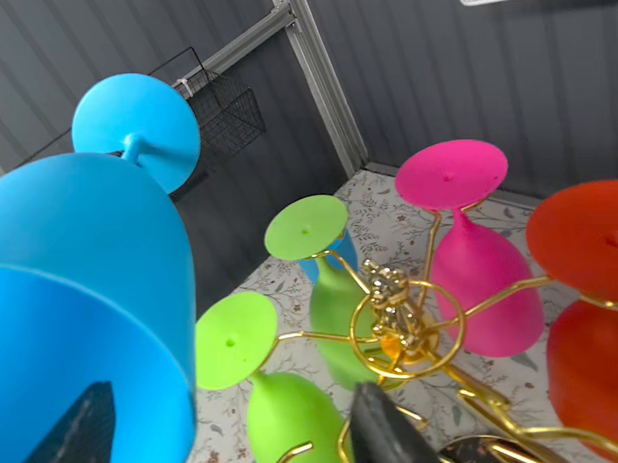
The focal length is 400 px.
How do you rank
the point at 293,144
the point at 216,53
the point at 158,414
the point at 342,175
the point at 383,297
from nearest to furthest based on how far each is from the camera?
the point at 158,414, the point at 383,297, the point at 216,53, the point at 293,144, the point at 342,175

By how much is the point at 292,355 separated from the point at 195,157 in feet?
1.606

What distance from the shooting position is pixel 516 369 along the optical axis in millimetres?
532

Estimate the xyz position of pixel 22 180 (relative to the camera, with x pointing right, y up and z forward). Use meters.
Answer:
(-0.076, 0.012, 0.092)

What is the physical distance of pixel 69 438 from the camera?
2.66 inches

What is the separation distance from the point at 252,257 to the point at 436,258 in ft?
1.880

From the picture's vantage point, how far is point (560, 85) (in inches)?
22.30

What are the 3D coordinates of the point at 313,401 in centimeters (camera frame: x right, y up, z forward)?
(-0.2, -12.2, 33.2)

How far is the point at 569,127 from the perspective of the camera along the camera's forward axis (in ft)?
1.977

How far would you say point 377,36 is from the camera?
710 millimetres

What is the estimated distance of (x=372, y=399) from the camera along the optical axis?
3.73 inches

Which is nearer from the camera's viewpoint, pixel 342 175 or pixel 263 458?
pixel 263 458

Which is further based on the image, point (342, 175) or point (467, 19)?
point (342, 175)

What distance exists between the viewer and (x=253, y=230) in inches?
34.86

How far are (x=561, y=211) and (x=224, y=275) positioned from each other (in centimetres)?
70.6

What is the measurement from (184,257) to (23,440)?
2.64 inches

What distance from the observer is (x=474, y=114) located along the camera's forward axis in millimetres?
694
